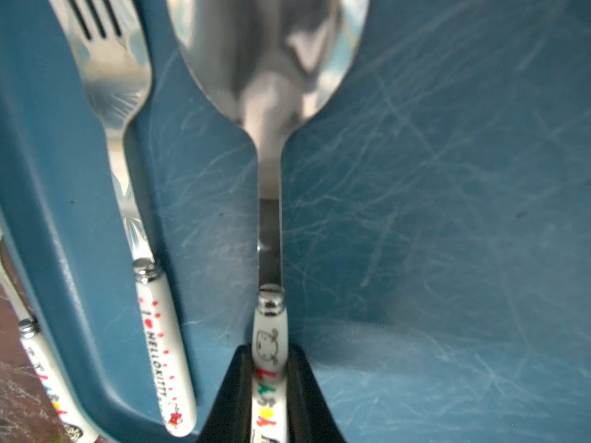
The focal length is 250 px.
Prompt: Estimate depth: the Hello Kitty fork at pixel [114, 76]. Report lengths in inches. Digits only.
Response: 2.4

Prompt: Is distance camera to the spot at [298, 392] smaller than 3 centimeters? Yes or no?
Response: no

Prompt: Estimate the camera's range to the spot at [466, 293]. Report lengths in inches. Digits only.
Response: 3.1

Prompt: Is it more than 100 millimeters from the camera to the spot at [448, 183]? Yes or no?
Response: no

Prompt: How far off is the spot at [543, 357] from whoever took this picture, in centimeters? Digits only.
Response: 8.6

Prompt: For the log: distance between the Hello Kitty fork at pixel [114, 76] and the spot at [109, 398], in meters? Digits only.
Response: 0.149

